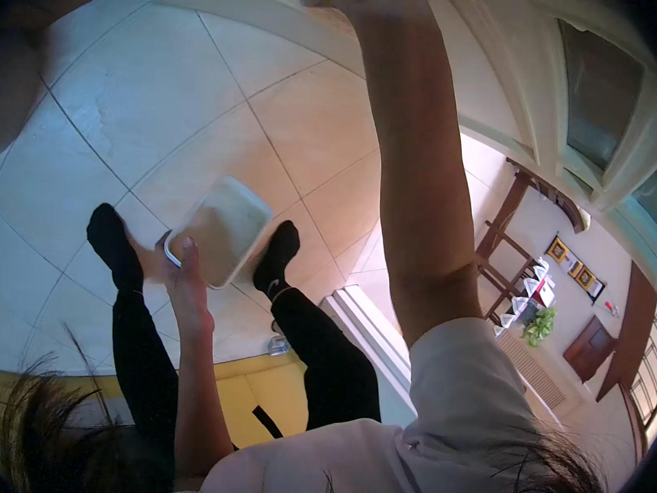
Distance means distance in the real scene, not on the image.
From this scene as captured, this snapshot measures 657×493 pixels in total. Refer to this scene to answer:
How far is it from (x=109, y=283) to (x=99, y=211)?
170mm

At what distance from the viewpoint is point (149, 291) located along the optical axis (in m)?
0.48

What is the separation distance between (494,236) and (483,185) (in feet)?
2.52

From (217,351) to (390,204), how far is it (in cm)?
103.7

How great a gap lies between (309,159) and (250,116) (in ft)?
0.69

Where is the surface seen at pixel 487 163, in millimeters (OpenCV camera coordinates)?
(948, -487, 1224)

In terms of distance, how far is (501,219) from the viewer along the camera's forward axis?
1.80 meters

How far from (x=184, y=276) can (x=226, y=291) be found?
0.71 metres

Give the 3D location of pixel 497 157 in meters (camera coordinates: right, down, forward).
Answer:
(1.051, -0.545, 1.237)

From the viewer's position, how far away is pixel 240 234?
33.5cm

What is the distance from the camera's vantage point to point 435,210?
0.17 m

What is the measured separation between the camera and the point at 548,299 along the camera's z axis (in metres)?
1.21

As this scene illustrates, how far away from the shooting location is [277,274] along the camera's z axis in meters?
0.75

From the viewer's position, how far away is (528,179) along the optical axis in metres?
1.60

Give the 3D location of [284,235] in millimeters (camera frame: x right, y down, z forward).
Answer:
(-126, -31, 720)

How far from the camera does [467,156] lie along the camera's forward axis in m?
1.06

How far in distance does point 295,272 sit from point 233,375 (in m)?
0.56

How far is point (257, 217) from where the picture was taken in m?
0.34
